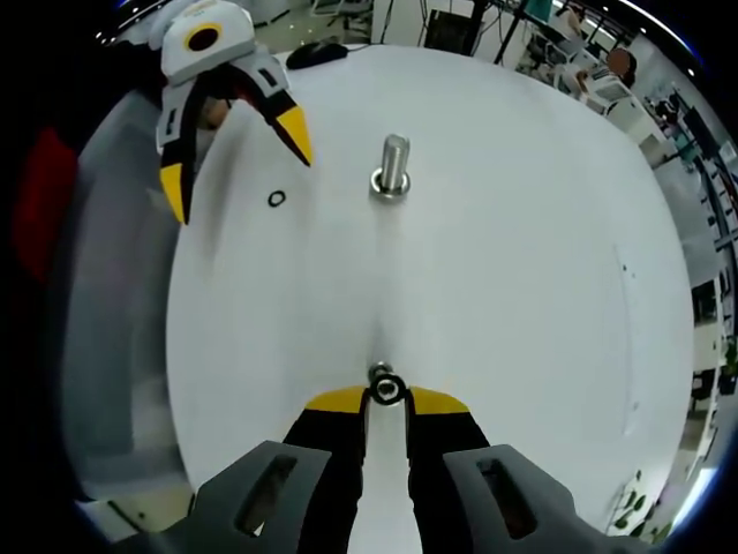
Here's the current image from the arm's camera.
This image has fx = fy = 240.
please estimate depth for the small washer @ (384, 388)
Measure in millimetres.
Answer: about 123 mm
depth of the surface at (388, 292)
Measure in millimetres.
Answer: about 197 mm
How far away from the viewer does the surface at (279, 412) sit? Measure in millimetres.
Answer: about 168 mm
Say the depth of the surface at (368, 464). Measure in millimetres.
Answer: about 161 mm
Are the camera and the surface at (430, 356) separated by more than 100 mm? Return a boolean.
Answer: true
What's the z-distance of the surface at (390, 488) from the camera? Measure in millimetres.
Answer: about 155 mm
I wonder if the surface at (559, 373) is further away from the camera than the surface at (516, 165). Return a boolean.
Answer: false
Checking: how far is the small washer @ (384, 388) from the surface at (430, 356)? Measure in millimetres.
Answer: about 74 mm
